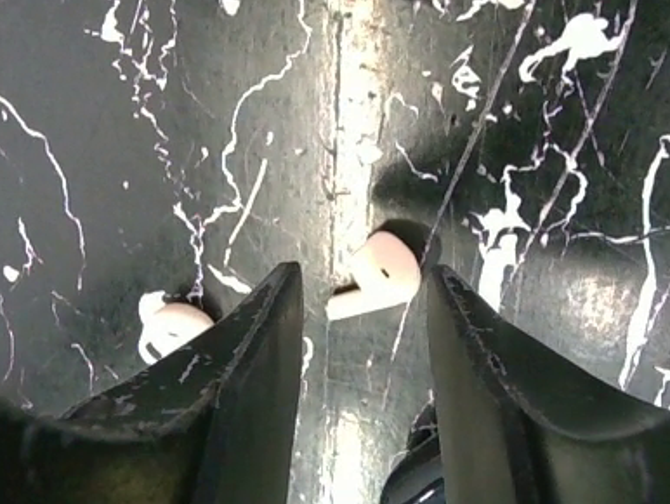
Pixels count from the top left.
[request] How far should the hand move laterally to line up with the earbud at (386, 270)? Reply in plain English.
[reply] 0.006 meters right, approximately.
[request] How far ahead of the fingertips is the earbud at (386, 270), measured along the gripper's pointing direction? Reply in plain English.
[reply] Roughly 0.012 meters ahead of the tips.
